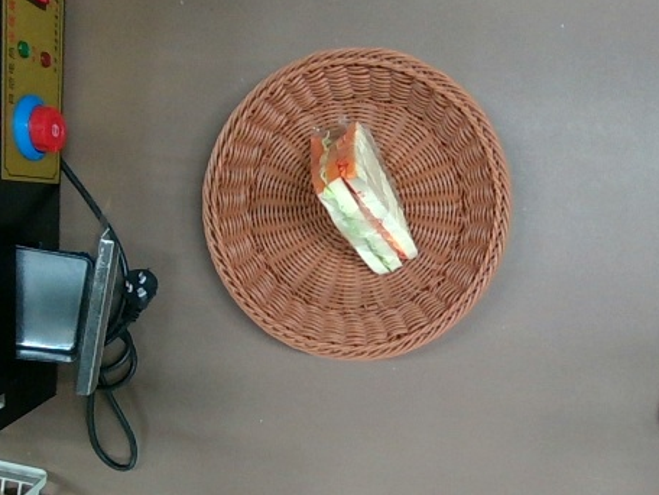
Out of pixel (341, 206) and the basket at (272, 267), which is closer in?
The nearer to the camera, of pixel (341, 206) and the basket at (272, 267), is pixel (341, 206).
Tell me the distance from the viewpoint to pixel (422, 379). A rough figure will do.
The depth of pixel (422, 379) is 60 centimeters.
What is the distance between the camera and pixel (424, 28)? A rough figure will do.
In camera coordinates, pixel (424, 28) has a depth of 57 centimeters.
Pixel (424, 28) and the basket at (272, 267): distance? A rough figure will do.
Measured in 3D, the distance from pixel (424, 28) to the basket at (272, 267) is 28 centimeters.
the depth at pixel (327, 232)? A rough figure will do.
Along the camera's viewing axis, pixel (327, 232) is 57 centimeters out.
